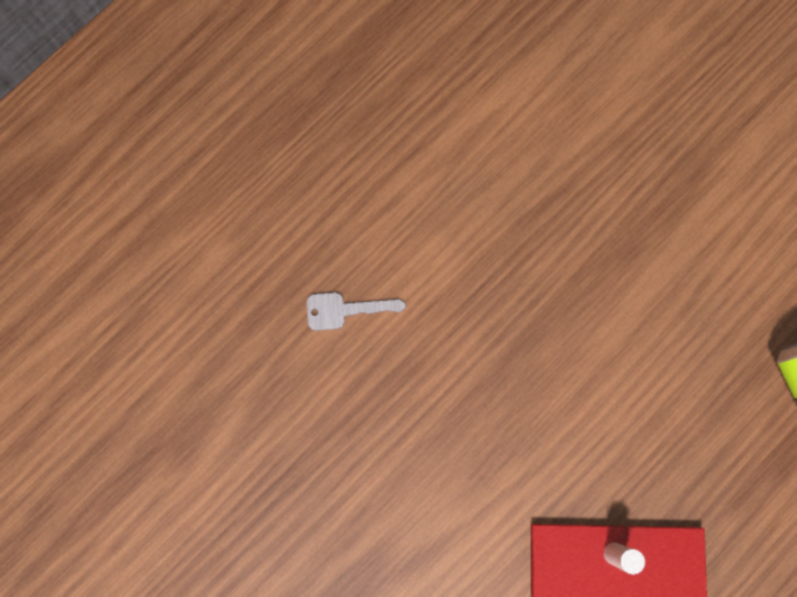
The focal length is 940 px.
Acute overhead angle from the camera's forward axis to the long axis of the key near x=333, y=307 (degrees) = 89 deg
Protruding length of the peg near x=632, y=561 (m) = 0.038 meters
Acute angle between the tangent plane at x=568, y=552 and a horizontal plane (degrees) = 0 deg
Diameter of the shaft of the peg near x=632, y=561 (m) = 0.011 meters
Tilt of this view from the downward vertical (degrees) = 10 deg
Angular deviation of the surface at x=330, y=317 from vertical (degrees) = 90 deg
